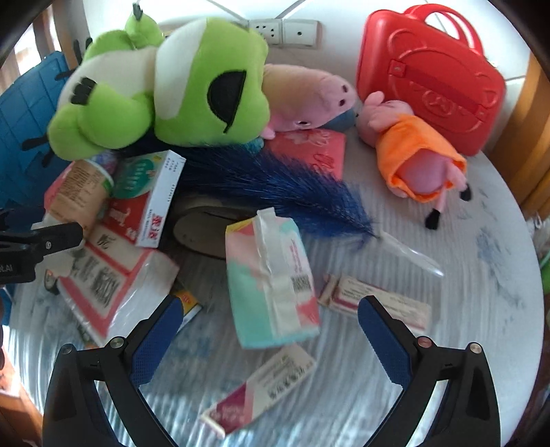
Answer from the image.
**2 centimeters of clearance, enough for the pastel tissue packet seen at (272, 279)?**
no

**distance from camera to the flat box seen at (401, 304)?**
about 15.5 centimeters

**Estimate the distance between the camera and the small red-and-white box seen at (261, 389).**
about 13.5 centimeters

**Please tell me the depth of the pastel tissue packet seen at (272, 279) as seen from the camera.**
about 10.3 centimeters

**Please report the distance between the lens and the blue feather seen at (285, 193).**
about 15.0 centimeters

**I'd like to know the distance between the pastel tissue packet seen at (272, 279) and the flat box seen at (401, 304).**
about 13.2 centimeters

